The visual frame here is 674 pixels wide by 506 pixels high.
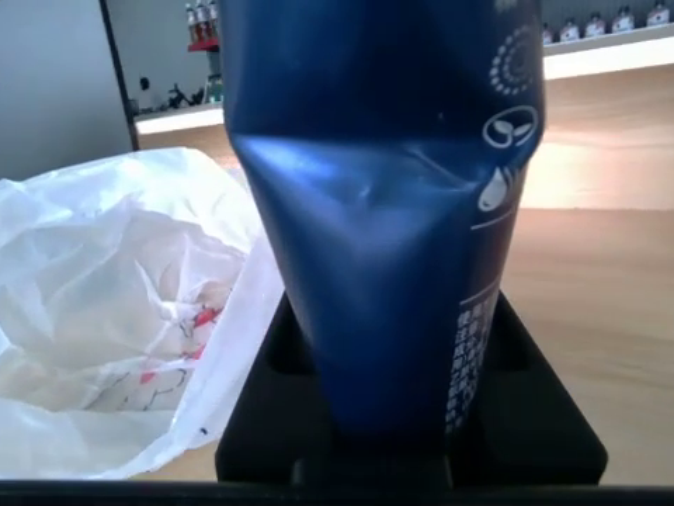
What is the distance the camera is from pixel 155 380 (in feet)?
1.308

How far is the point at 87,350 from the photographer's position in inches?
16.69

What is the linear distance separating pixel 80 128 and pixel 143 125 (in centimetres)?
14.3

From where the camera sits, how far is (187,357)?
41.9 centimetres

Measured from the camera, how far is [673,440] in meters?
0.254

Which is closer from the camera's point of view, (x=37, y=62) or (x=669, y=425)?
(x=669, y=425)

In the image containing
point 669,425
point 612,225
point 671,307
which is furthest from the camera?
point 612,225

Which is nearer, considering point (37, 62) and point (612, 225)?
point (612, 225)

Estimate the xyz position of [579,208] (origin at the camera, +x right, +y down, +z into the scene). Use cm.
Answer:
(26.6, -4.8, 49.9)

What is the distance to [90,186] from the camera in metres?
0.406

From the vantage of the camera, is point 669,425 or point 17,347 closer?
point 669,425

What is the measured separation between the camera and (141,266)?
0.445 metres

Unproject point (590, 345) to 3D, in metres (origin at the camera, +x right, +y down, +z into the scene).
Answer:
(0.193, 0.071, 0.346)

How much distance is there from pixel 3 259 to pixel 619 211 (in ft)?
1.885

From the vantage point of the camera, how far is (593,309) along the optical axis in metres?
0.386

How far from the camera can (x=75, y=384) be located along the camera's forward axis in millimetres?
410

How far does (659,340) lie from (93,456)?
0.406m

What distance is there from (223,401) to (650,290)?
0.361 metres

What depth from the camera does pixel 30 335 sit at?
0.391 metres

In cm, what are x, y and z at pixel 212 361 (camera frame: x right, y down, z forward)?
(-7.4, 6.5, 27.8)

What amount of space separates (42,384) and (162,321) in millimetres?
111

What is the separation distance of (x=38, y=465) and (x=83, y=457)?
25mm

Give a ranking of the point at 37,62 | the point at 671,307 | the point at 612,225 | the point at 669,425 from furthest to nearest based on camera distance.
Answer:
the point at 37,62, the point at 612,225, the point at 671,307, the point at 669,425
